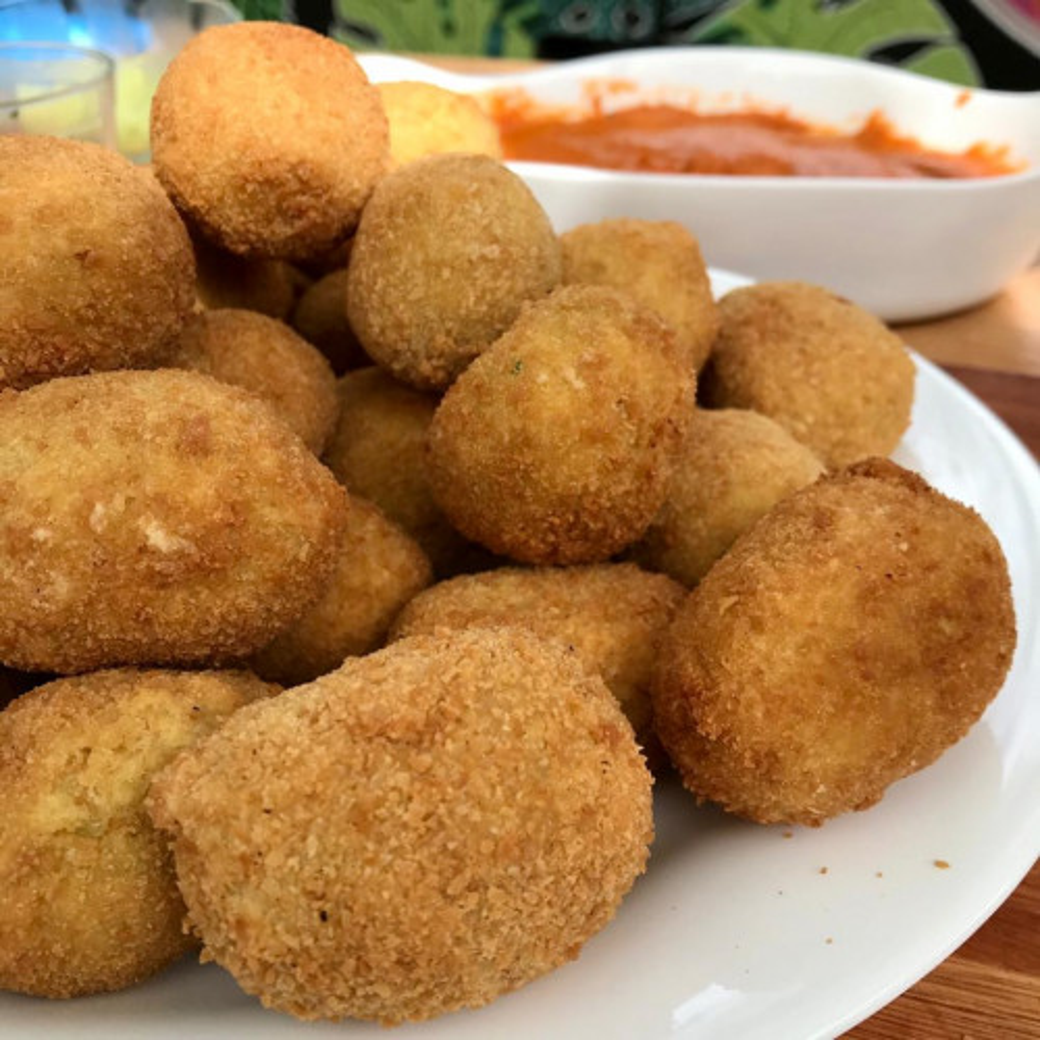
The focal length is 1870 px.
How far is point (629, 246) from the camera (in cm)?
28.6
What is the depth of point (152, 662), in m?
0.24
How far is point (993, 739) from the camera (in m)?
0.25
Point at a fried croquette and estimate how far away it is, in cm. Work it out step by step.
Position in the image: (412, 828)
Edge pixels: (184, 891), (641, 762)
Span in the image = sqrt((641 - 184)^2 + (891 - 762)^2) = 475 px
True span ≈ 5.5 cm
Depth = focal length * true span / span in the image = 1870 * 5.5 / 475 = 21.7 cm
